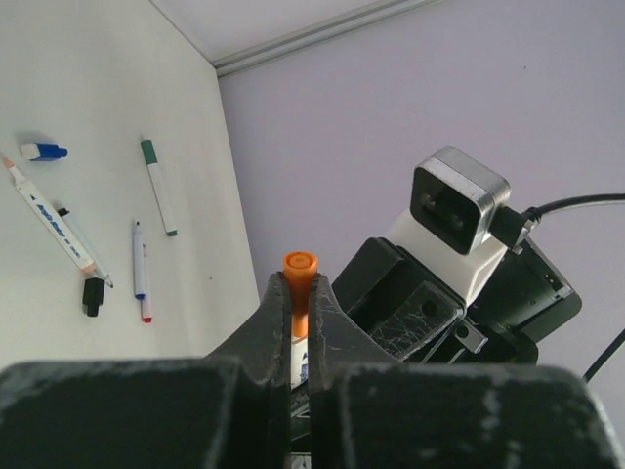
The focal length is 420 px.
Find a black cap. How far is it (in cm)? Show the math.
Location: (93, 285)
Endpoints: (90, 317), (95, 278)
Span in the image = √((95 − 90)² + (317 − 278)²) = 39 px
Real span ≈ 3.4 cm
Distance = focal length × real span / span in the image = 420 × 3.4 / 39 = 36.6 cm
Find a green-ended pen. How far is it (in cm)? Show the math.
Location: (156, 178)
Endpoints: (145, 140), (173, 236)
Span in the image = √((173 − 145)² + (236 − 140)²) = 100 px
Real span ≈ 12.1 cm
Distance = focal length × real span / span in the image = 420 × 12.1 / 100 = 50.8 cm
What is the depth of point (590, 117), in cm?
71.8
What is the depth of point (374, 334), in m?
0.199
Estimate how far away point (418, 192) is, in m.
0.215
